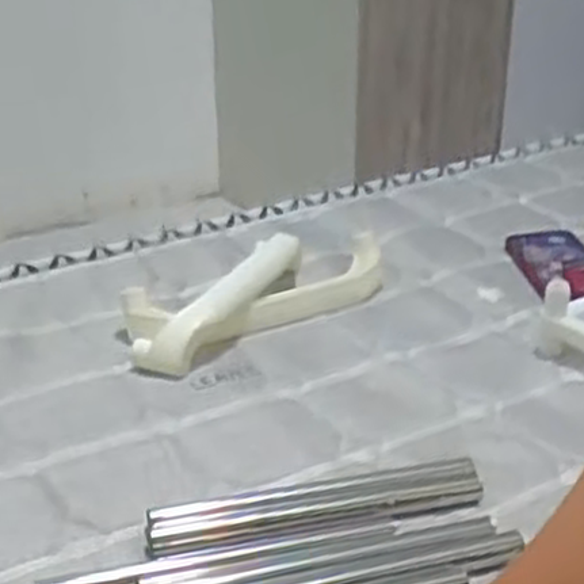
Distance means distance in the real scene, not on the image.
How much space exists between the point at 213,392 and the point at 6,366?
19.6 cm

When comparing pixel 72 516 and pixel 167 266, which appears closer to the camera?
pixel 72 516

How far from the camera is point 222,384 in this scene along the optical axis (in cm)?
93.2

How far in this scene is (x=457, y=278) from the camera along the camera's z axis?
1141mm

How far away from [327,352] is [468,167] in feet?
1.76

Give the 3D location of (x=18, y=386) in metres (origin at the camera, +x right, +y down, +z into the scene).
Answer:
(-0.242, 0.083, 0.909)

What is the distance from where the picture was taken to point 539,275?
3.769 ft

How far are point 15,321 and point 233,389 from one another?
0.27 meters

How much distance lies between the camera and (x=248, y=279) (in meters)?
1.02

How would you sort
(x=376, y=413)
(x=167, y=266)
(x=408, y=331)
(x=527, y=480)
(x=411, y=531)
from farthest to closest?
(x=167, y=266), (x=408, y=331), (x=376, y=413), (x=527, y=480), (x=411, y=531)

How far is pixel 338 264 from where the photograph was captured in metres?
1.18

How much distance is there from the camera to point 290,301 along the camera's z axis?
1.04m

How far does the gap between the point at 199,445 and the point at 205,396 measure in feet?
0.26

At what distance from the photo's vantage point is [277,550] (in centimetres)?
68.1

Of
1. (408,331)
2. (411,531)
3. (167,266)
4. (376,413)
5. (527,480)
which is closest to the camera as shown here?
(411,531)

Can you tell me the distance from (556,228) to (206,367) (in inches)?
20.42

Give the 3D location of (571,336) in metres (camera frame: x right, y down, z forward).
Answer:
(0.259, 0.042, 0.976)

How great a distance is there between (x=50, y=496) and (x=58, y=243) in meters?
1.91

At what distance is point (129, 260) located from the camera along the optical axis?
1.19 meters

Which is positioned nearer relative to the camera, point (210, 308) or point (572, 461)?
point (572, 461)

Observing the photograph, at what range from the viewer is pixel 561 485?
2.574ft

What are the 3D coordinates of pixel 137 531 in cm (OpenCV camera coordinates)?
(-11.0, 16.9, 71.9)

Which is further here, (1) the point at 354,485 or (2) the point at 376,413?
(2) the point at 376,413
